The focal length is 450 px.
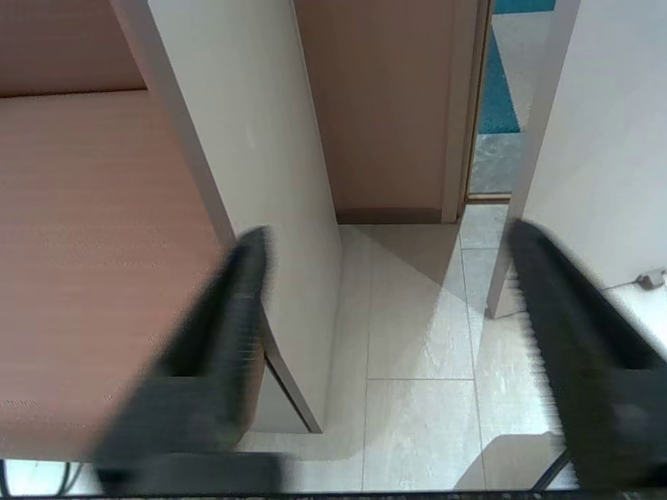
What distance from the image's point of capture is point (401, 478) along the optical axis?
700mm

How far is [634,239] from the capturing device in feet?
2.421

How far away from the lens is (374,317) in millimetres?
866

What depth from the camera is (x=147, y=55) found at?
0.351m

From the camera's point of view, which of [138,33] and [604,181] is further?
[604,181]

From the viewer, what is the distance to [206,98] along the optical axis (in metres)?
0.405

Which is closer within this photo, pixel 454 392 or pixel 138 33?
pixel 138 33

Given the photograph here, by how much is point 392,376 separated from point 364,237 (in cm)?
31.2

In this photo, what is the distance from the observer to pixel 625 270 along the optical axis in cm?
80.8

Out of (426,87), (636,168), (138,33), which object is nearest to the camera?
(138,33)

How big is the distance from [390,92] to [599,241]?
450 mm

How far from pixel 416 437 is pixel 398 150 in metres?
0.559

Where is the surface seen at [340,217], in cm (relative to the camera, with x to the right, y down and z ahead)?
(1.7, -8.0, 108.5)

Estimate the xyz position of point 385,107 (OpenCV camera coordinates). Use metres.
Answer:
(0.099, -0.272, 0.866)

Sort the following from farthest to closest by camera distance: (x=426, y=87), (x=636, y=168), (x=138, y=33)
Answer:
1. (x=426, y=87)
2. (x=636, y=168)
3. (x=138, y=33)

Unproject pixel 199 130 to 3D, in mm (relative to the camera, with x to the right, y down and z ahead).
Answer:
(-115, -103, 396)

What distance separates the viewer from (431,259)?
0.919 m

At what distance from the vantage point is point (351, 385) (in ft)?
2.617

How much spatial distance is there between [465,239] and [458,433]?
0.388 m

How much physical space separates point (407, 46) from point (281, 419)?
2.196ft

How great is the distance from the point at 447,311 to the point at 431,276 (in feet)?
0.273

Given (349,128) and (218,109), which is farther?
(349,128)

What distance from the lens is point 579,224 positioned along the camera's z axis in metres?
0.687
